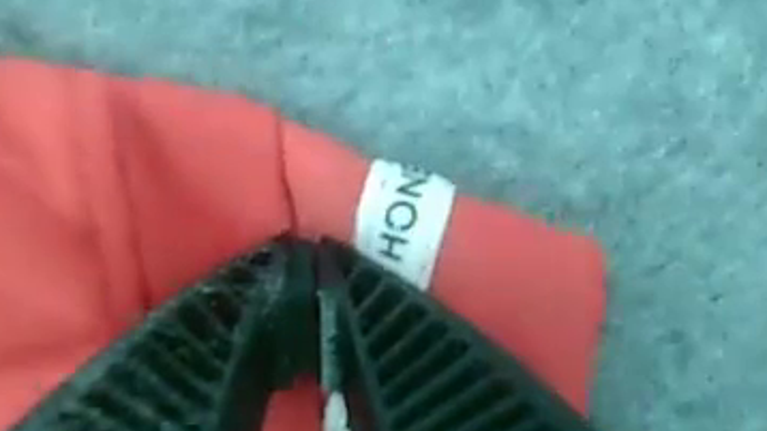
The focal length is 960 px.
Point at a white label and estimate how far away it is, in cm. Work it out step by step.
Location: (403, 221)
Edge pixels: (356, 210), (442, 235)
Size in pixels = √((442 − 356)² + (235 − 210)²) = 90 px
True size ≈ 1.1 cm
Distance from the camera = focal length × true size / size in pixels = 960 × 1.1 / 90 = 11.7 cm
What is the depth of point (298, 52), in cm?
11.5
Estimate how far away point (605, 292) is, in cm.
12.4
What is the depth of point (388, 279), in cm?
11.6
